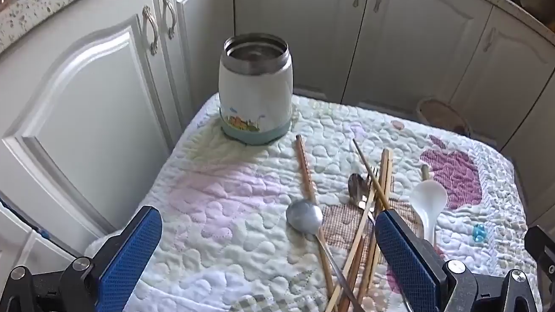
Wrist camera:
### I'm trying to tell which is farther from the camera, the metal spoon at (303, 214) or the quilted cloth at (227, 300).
Looks like the metal spoon.

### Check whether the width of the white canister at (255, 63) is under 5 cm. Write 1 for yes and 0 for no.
0

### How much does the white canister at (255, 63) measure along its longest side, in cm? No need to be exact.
Roughly 15 cm.

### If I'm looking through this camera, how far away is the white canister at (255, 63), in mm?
286 mm.

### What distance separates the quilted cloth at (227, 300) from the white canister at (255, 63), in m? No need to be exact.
Roughly 0.26 m.

